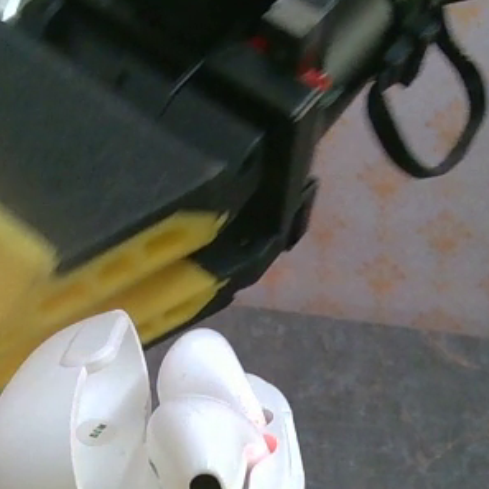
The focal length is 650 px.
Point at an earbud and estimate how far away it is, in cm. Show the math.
Location: (203, 447)
Edges: (148, 430), (245, 481)
Span in pixels = √((245 − 148)² + (481 − 430)²) = 110 px
True span ≈ 1.2 cm
Depth = focal length × true span ÷ span in pixels = 650 × 1.2 ÷ 110 = 7.1 cm
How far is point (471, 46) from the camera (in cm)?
62.3
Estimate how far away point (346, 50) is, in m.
0.150
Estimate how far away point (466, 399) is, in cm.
63.1
